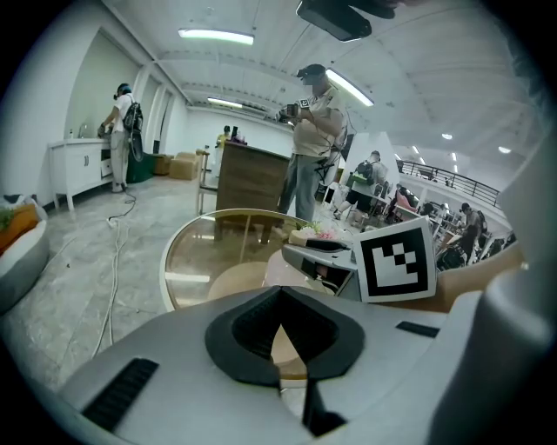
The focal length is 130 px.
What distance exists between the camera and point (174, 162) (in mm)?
2379

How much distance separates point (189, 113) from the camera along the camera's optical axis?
3419 mm

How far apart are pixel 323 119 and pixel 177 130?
492.4 cm

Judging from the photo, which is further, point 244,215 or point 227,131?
point 227,131

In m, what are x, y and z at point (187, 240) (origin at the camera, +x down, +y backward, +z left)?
(0.049, -0.303, 0.237)

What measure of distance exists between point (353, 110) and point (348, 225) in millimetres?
3084

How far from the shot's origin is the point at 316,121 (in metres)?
0.832

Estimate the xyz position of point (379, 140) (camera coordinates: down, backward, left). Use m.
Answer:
(-2.301, -2.809, -2.866)

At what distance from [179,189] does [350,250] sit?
8.394 feet

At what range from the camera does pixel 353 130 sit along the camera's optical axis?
3.366 meters

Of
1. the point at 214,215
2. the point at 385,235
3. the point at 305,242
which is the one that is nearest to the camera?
the point at 385,235

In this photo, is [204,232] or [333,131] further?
[333,131]

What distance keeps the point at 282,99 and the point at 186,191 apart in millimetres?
3743

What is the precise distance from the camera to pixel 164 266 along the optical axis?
0.193 metres

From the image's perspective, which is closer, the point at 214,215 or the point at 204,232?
the point at 204,232

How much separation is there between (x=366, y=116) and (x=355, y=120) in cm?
33.9

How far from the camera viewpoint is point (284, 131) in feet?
15.530

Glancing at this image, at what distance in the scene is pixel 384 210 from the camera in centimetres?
300.4

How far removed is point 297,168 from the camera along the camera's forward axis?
1140mm

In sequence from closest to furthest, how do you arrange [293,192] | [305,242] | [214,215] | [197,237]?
[305,242] → [197,237] → [214,215] → [293,192]

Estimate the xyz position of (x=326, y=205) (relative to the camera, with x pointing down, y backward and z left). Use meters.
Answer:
(-0.481, -3.788, -1.453)

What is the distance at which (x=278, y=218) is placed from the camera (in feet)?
2.047

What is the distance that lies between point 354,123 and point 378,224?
9.686 feet
